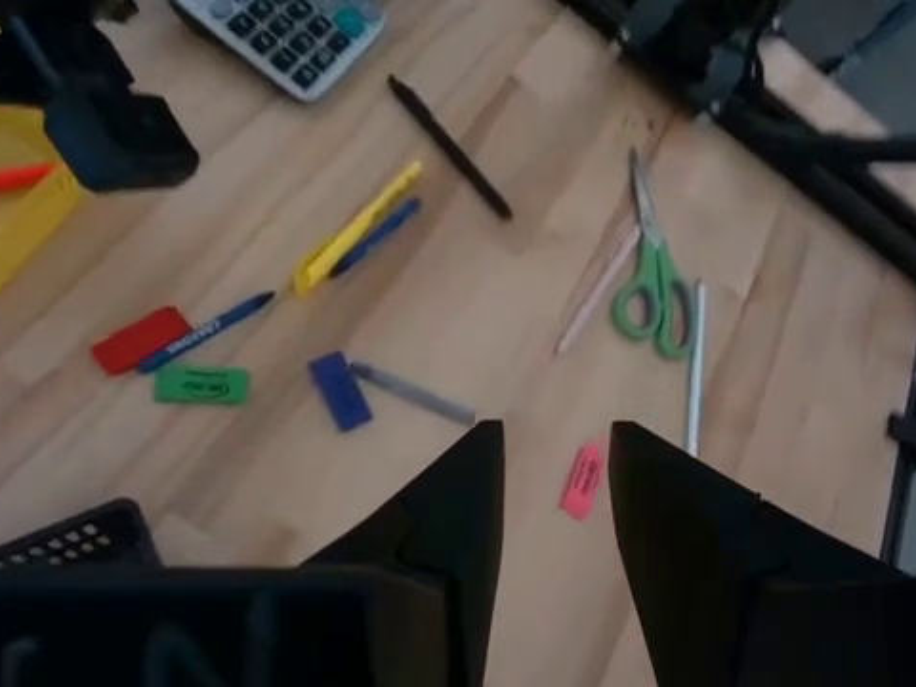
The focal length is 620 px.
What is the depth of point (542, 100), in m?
0.531
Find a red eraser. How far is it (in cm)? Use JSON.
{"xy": [138, 342], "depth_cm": 34.6}
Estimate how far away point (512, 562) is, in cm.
39.1
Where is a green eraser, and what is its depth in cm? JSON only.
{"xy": [199, 384], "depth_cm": 35.0}
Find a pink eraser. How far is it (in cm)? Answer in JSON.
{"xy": [581, 483], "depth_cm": 42.1}
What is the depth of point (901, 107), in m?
2.301
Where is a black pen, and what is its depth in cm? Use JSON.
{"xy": [449, 147], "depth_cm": 47.1}
